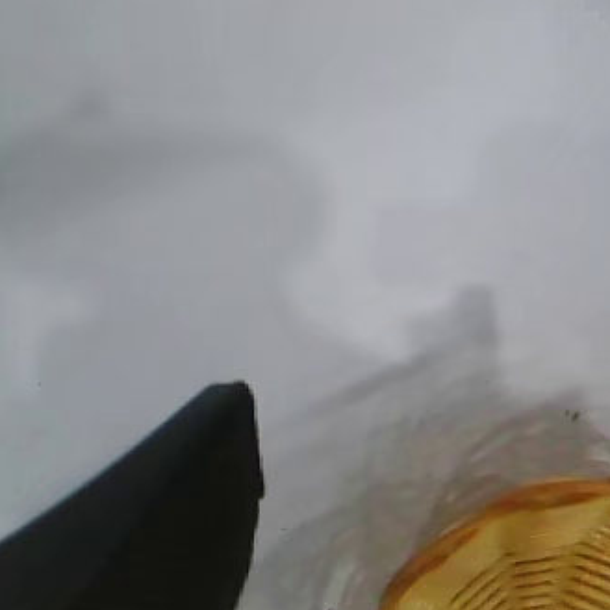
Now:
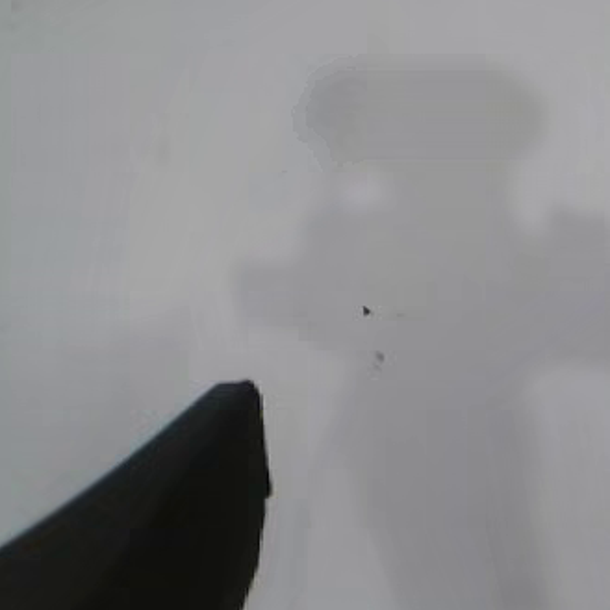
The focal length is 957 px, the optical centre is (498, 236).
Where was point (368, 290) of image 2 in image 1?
out of view
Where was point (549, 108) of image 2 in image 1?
out of view
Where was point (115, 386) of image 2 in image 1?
out of view
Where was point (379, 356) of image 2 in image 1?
out of view
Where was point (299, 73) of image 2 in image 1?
out of view
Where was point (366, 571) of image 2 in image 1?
out of view
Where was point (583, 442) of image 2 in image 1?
out of view
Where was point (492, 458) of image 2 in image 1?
out of view
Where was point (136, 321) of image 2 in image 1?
out of view
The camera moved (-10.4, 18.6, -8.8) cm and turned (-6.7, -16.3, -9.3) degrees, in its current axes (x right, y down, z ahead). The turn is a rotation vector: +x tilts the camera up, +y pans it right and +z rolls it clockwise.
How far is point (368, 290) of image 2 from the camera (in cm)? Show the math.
In image 1: out of view, so can't triangulate
Estimated depth ≈ 39.3 cm
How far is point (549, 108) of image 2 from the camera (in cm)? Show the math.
In image 1: out of view, so can't triangulate
Estimated depth ≈ 37.8 cm
